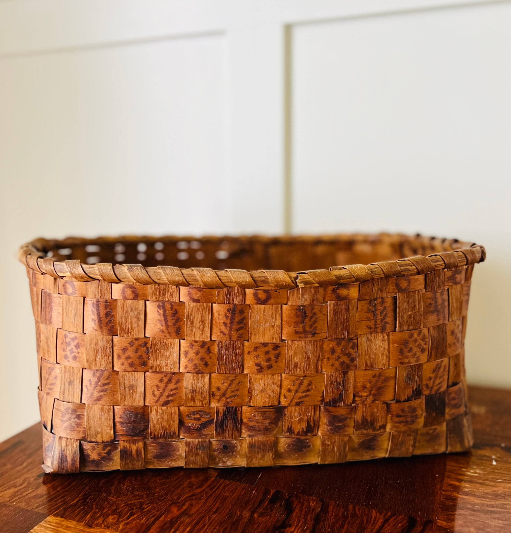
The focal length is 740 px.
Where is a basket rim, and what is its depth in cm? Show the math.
Position in the image: (248, 278)
Edge pixels: (21, 261), (485, 255)
Apparent span = sqrt((485 - 21)^2 + (261 - 255)^2) = 464 px
Actual span: about 37.7 cm
Depth = focal length * actual span / apparent span = 740 * 37.7 / 464 = 60.1 cm
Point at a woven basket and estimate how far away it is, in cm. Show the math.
Position in the image: (250, 349)
Edge pixels: (39, 353), (461, 343)
Apparent span = sqrt((461 - 39)^2 + (353 - 343)^2) = 422 px
Actual span: about 35.3 cm
Depth = focal length * actual span / apparent span = 740 * 35.3 / 422 = 61.9 cm
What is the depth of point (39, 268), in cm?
62.1
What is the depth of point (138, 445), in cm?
62.1
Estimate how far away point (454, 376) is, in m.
0.660
